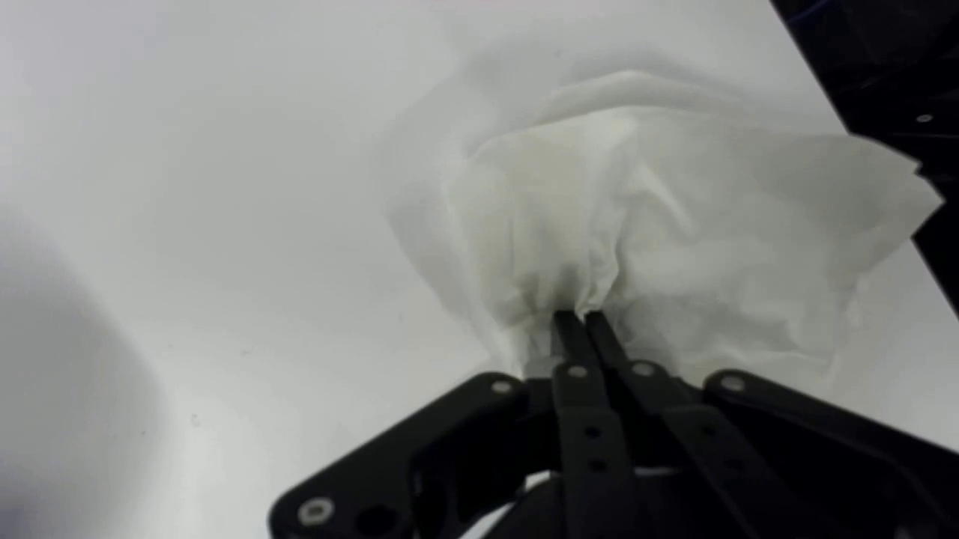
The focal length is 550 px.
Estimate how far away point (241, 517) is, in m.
0.172
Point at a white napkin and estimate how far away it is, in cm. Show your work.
Location: (677, 218)
Edge pixels: (448, 208), (894, 248)
Size in the image = sqrt((894 - 448)^2 + (248 - 208)^2) = 448 px
Physical size: about 13.8 cm
Distance = focal length * physical size / size in the image = 550 * 13.8 / 448 = 16.9 cm
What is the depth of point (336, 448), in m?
0.172
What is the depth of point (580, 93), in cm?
16.7
